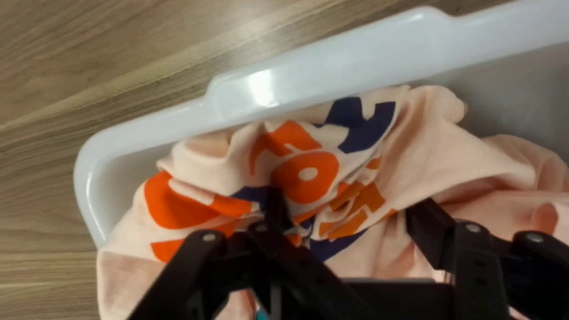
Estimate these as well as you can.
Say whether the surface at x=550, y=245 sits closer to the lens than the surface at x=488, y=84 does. Yes
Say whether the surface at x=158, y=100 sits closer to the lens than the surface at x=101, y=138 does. No
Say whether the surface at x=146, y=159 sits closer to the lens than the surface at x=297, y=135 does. No
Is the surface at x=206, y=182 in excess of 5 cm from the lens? Yes
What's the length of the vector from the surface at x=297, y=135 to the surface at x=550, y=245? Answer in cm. 9.6 cm
